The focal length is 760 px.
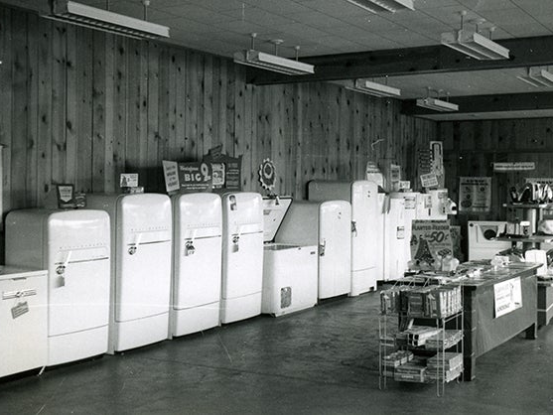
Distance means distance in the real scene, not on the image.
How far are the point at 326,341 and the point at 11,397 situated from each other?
330 centimetres

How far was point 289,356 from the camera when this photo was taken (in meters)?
6.99

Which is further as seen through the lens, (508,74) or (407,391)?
(508,74)

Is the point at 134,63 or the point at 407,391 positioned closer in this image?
the point at 407,391

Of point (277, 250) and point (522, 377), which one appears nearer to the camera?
point (522, 377)

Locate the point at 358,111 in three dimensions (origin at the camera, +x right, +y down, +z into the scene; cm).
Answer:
(135, -157, 1246)

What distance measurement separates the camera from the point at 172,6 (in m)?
6.53

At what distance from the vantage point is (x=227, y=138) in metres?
9.23

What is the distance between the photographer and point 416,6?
649 centimetres

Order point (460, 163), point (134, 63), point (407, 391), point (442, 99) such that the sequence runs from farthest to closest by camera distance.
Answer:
point (460, 163) > point (442, 99) > point (134, 63) > point (407, 391)

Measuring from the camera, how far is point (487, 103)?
12824mm

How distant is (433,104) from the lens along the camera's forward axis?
11.6 metres

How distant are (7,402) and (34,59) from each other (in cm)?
298

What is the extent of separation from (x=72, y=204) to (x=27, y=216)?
0.51 meters

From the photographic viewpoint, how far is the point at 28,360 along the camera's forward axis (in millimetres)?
6035

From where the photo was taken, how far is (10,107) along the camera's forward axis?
6455 mm

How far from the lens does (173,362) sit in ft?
22.0

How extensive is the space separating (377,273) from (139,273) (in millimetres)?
5754

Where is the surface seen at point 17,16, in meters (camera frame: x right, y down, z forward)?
(-2.23, -1.64, 6.49)

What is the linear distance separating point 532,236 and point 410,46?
2825 mm

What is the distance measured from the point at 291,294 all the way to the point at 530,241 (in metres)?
2.90

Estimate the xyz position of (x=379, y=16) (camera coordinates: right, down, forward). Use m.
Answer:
(0.93, -1.73, 6.89)

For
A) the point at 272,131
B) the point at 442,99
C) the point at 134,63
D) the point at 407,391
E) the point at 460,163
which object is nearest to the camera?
the point at 407,391
